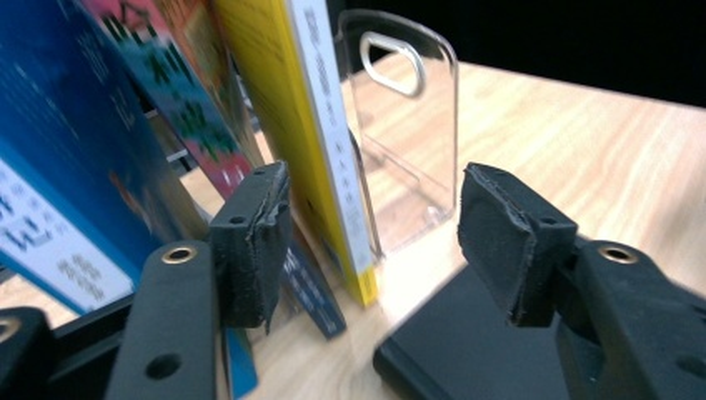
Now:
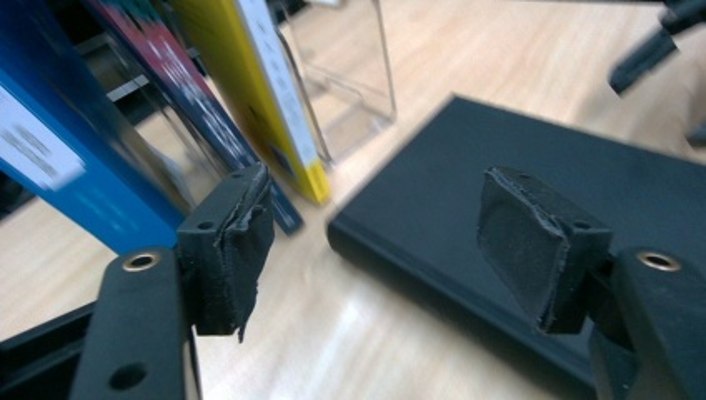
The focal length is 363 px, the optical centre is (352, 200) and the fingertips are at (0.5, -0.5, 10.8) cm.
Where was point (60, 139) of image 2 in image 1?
[110, 261]
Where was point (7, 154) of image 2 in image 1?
[61, 282]
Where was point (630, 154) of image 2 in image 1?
out of view
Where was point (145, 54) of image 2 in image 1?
[217, 182]
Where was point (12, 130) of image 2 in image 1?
[70, 260]
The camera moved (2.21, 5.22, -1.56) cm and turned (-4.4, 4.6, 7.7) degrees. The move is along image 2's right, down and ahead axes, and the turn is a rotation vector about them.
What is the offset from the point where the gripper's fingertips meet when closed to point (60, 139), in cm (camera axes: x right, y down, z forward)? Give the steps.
In image 1: (110, 261)
Lens distortion: small
With the camera's turn undone = (110, 261) rotated by (4.4, -4.6, -7.7) degrees = (79, 271)
Parallax in y = 271 − 139 = 132 px
Pixels from centre = 271 − 200 = 71 px
Depth = (focal length × move down − pixels from centre × move ahead) ÷ parallax = (363 × 5.22 − 71 × (-1.56)) ÷ 132 = (1894.86 − (-110.76)) ÷ 132 = 2005.62 ÷ 132 = 15.2 cm
Right of the camera ≈ -12.4 cm
Down from the camera ≈ -2.6 cm
From the fingertips = (right, down, depth) − fingertips = (-12.4, -2.6, 15.2) − (0.5, -0.5, 10.8) = (-12.9, -2.1, 4.4) cm
Is that point where the fingertips would close? no
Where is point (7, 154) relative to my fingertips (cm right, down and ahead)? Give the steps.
In image 1: (61, 282)
Lens distortion: small
With the camera's turn undone = (61, 282) rotated by (4.4, -4.6, -7.7) degrees = (29, 300)
Parallax in y = 300 − 154 = 146 px
Pixels from centre = 300 − 200 = 100 px
Depth = (focal length × move down − pixels from centre × move ahead) ÷ parallax = (363 × 5.22 − 100 × (-1.56)) ÷ 146 = (1894.86 − (-156)) ÷ 146 = 2050.86 ÷ 146 = 14.0 cm
Right of the camera ≈ -13.5 cm
Down from the camera ≈ -1.8 cm
From the fingertips = (right, down, depth) − fingertips = (-13.5, -1.8, 14.0) − (0.5, -0.5, 10.8) = (-14.0, -1.3, 3.2) cm
Is that point where the fingertips would close? no
